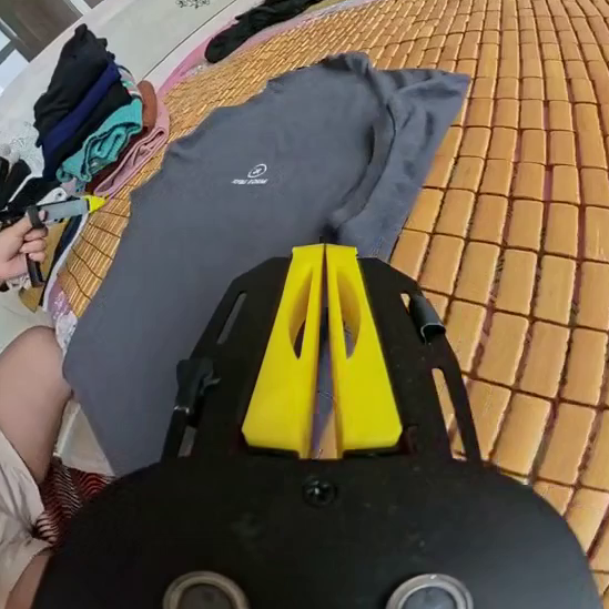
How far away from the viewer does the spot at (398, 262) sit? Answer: 18.9 cm from the camera.
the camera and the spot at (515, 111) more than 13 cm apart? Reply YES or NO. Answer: YES
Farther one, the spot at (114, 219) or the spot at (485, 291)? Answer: I think the spot at (114, 219).
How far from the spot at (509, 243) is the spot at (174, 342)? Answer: 27.1 cm
